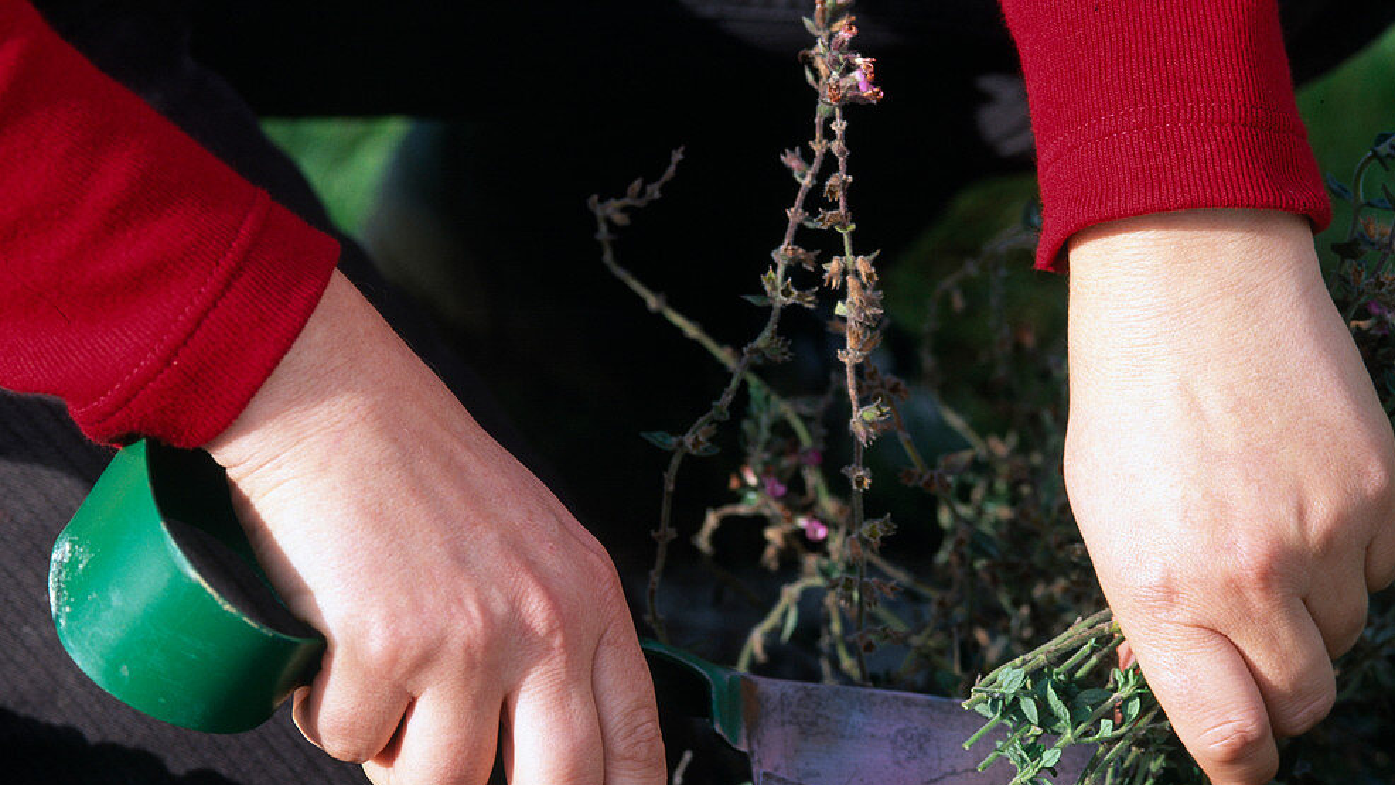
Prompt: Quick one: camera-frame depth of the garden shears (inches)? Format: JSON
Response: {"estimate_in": 18.1}

